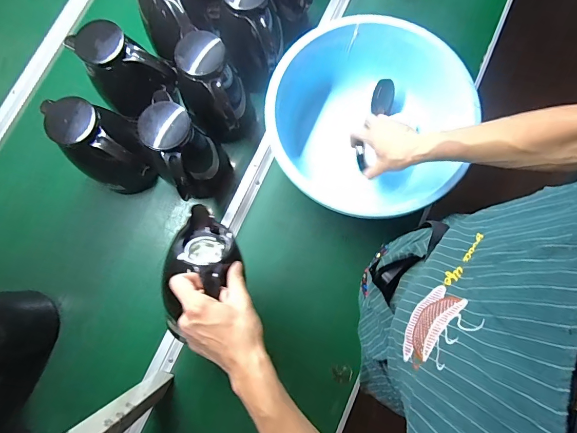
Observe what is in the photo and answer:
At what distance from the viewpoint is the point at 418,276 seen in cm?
50.7

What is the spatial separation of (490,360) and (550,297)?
0.208 feet

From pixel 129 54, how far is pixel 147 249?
1.202ft

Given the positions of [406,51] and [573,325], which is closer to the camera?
[573,325]

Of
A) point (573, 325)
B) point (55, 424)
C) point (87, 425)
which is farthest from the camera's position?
point (55, 424)

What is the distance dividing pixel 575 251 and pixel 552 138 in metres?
0.24

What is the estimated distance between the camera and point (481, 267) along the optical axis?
32.6 cm

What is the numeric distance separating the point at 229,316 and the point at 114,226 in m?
0.47

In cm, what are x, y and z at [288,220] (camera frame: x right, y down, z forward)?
(0.1, 0.9, 75.2)

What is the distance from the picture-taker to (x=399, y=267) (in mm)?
536

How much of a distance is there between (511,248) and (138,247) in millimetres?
664

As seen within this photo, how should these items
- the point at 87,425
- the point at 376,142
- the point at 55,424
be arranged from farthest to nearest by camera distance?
the point at 55,424 > the point at 376,142 > the point at 87,425

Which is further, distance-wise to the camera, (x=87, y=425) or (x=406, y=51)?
(x=406, y=51)

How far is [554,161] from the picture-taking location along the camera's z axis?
41.9 centimetres

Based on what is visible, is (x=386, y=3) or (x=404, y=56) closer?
(x=404, y=56)

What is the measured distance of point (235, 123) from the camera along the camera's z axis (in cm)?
63.0

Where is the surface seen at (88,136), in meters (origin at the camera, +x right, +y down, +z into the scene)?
(-0.315, -0.126, 0.563)

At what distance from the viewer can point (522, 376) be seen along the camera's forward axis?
8.71 inches

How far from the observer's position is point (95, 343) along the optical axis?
2.351ft

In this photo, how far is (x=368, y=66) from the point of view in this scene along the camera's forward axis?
0.74 meters

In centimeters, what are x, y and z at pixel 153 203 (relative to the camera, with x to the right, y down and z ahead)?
(-27.8, -2.6, 73.6)

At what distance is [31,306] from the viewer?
68.1 centimetres

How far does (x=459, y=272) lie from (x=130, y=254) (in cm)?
62.5
